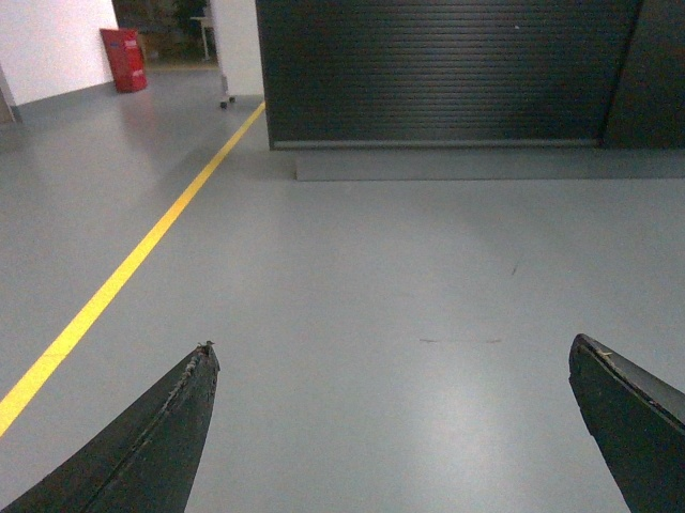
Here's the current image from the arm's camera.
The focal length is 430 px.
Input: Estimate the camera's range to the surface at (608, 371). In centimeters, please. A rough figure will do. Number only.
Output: 8
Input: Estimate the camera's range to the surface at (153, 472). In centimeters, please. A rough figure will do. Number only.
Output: 7
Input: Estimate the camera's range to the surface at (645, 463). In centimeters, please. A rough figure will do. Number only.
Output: 8
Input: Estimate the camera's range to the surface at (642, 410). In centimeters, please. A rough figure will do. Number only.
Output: 8
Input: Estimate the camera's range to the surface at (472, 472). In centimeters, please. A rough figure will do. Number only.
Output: 72
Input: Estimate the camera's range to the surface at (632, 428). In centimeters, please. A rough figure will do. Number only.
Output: 8
